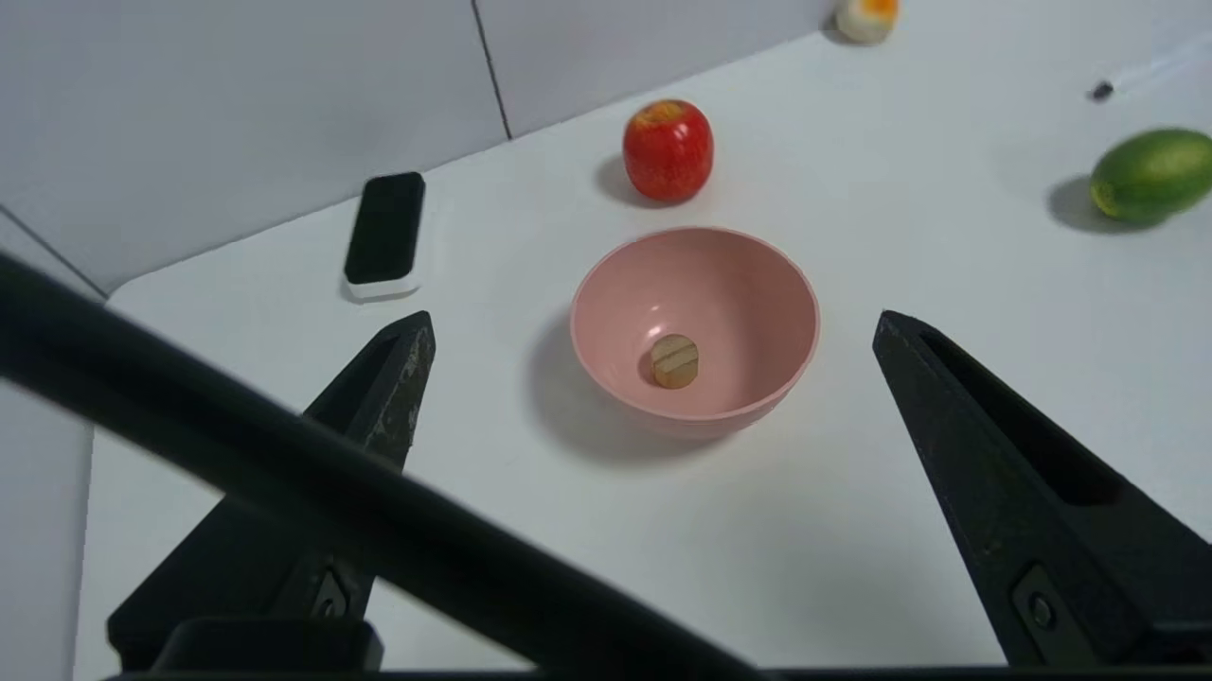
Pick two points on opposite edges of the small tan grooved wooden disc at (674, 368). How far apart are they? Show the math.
Actual size ≈ 3.8 cm
Opposite edges: (674, 334), (674, 388)
Size in pixels = 388 - 334 = 54 px
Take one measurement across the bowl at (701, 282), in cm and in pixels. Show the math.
Actual size ≈ 14.1 cm
Opposite edges: (622, 404), (769, 244)
Size in pixels = √((769 - 622)² + (404 - 244)²) = 217 px
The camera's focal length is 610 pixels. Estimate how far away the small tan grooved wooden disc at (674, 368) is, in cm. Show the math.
Distance from the camera = focal length × actual size / size in pixels = 610 × 3.8 / 54 = 42.9 cm
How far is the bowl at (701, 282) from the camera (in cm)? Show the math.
Distance from the camera = focal length × actual size / size in pixels = 610 × 14.1 / 217 = 39.6 cm
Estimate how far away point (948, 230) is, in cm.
47.7
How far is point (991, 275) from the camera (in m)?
0.445
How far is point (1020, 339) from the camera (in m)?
0.410
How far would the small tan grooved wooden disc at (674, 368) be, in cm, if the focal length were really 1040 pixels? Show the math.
Distance from the camera = focal length × actual size / size in pixels = 1040 × 3.8 / 54 = 73.2 cm
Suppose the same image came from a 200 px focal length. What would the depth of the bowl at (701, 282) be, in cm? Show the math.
Distance from the camera = focal length × actual size / size in pixels = 200 × 14.1 / 217 = 13.0 cm
